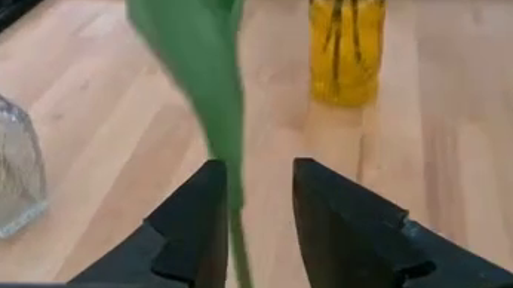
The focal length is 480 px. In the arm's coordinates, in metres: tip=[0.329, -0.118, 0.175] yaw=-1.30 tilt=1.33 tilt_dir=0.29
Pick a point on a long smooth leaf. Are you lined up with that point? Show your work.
Long smooth leaf: at (180, 23)
Spot straight below the gripper: below the picture
Error right in the picture: about -0.014 m
Error up in the picture: about 0.020 m
Picture right, in the arm's axes = (cos(yaw), sin(yaw)) = (cos(-1.30), sin(-1.30)) = (0.267, -0.964)
Picture up, in the arm's axes = (-sin(yaw), cos(yaw)) = (0.964, 0.267)
Move = error right * picture right + error up * picture up = -0.014 * (0.267, -0.964) + 0.020 * (0.964, 0.267) = (0.016, 0.019) m
Target = tip + move = (0.329, -0.118) + (0.016, 0.019) = (0.345, -0.099) m
Length of the move = sqrt(0.016^2 + 0.019^2) = 0.025 m
Lined up (within 0.02 m)? 0.025 >= 0.02, so no
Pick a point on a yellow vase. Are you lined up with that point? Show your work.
Yellow vase: at (347, 21)
Spot straight below the gripper: below the picture
Error right in the picture: about 0.092 m
Error up in the picture: about 0.279 m
Picture right, in the arm's axes = (cos(yaw), sin(yaw)) = (cos(-1.30), sin(-1.30)) = (0.267, -0.964)
Picture up, in the arm's axes = (-sin(yaw), cos(yaw)) = (0.964, 0.267)
Move = error right * picture right + error up * picture up = 0.092 * (0.267, -0.964) + 0.279 * (0.964, 0.267) = (0.294, -0.014) m
Target = tip + move = (0.329, -0.118) + (0.294, -0.014) = (0.623, -0.132) m
Length of the move = sqrt(0.294^2 + (-0.014)^2) = 0.294 m
Lined up (within 0.02 m)? 0.294 >= 0.02, so no
